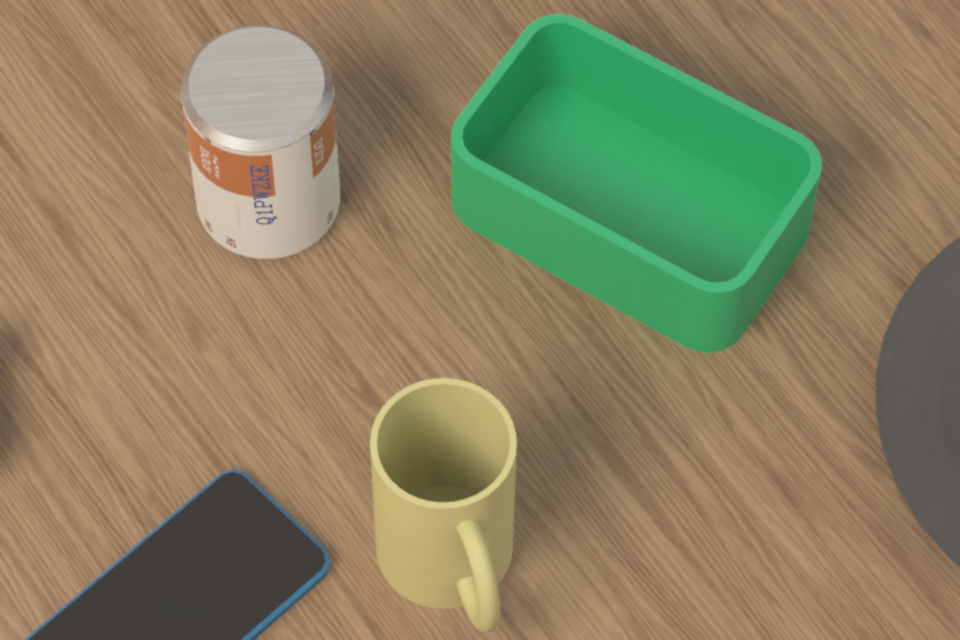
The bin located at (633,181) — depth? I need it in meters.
Approximately 1.58 meters
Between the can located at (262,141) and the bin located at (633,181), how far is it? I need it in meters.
Approximately 0.22 meters
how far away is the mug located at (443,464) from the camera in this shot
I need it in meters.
Approximately 1.47 meters
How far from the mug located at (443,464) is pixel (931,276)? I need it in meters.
Approximately 0.27 meters
